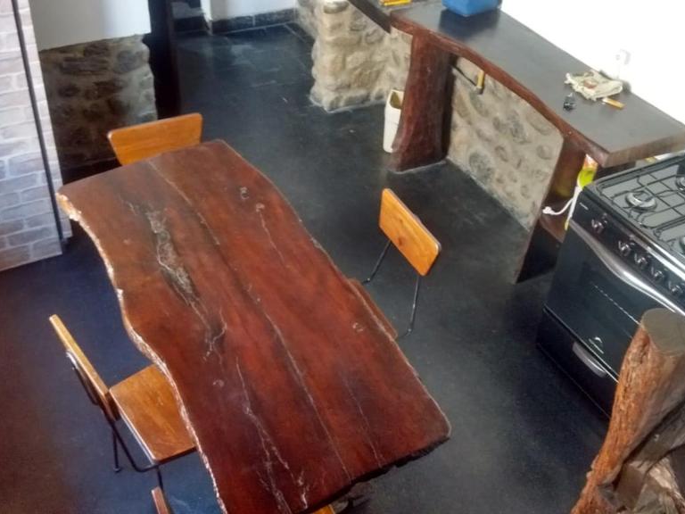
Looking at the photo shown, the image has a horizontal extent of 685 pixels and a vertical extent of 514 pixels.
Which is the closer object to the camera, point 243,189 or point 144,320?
point 144,320

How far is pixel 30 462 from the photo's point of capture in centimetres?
278

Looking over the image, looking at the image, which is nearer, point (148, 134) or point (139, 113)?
point (148, 134)

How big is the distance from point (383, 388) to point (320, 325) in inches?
11.0

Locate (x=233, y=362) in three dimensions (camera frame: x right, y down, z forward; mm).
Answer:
(-298, 289, 2108)

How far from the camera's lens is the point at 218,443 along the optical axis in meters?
1.93

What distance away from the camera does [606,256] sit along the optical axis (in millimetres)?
2673

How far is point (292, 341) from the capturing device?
2176 mm

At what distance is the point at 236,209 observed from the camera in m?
2.61

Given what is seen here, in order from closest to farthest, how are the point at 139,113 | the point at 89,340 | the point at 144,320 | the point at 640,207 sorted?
the point at 144,320 → the point at 640,207 → the point at 89,340 → the point at 139,113

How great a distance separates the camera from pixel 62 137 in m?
4.00

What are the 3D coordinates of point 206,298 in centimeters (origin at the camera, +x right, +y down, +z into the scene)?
(-40, 12, 228)

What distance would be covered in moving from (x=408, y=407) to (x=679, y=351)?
768 millimetres

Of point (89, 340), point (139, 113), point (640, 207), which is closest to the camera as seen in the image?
point (640, 207)

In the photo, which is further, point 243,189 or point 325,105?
point 325,105

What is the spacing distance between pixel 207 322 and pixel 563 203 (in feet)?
5.96

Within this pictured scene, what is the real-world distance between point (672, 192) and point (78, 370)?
208 cm

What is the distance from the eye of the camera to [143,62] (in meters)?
3.96

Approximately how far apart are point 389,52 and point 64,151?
1941 mm

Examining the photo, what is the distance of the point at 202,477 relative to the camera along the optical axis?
2.78 meters

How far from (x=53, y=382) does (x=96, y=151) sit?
1.50 m

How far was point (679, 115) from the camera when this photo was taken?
2920 millimetres

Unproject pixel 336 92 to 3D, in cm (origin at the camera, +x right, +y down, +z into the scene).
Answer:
(-3, -99, 463)
